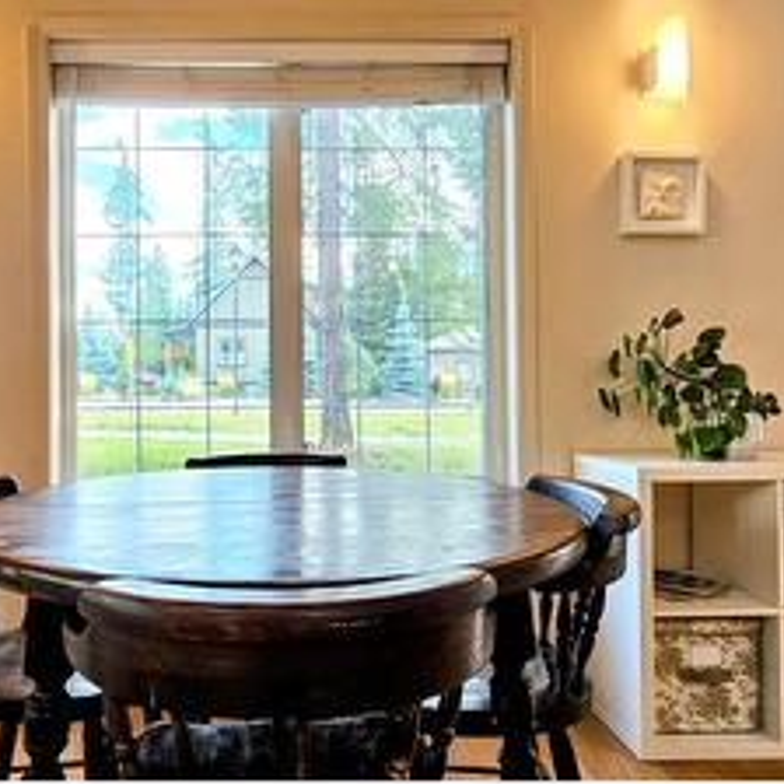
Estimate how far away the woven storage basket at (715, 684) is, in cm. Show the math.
Endpoints: (708, 618), (708, 734)
Real size: about 31.0 cm
Apparent size = 734 - 618 = 116 px
Focal length: about 870 px
Distance from the camera = focal length * real size / apparent size = 870 * 31.0 / 116 = 232.5 cm
